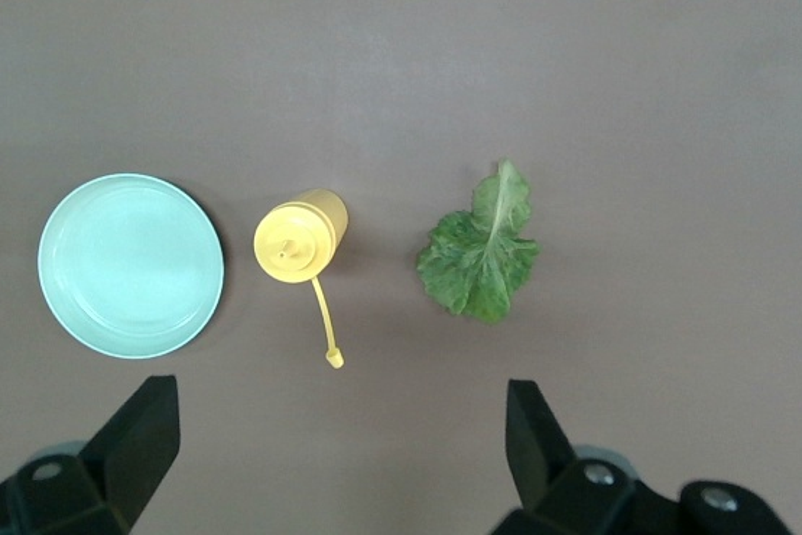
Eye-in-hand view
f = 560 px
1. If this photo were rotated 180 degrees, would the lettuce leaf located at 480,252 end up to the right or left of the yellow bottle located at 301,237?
left
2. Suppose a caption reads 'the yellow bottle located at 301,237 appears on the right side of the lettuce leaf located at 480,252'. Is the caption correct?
no
